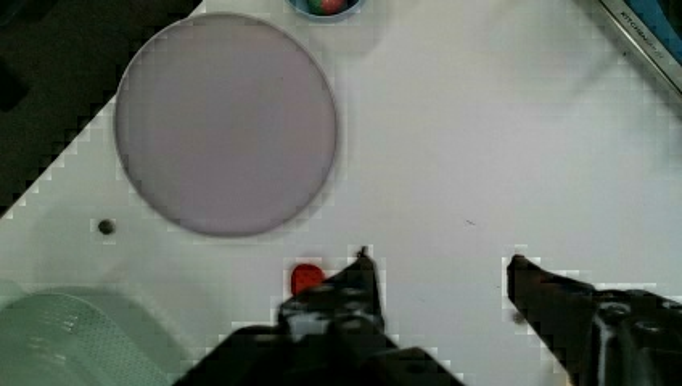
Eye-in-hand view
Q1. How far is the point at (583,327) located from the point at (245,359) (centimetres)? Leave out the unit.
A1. 9.0

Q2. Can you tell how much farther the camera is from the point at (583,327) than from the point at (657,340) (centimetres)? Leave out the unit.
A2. 2.4

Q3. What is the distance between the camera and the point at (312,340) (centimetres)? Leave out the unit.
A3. 10.9

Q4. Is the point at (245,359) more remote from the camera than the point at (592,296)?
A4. No.

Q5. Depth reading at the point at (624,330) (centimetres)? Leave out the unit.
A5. 11.5

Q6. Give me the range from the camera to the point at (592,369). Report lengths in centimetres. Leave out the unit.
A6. 12.6

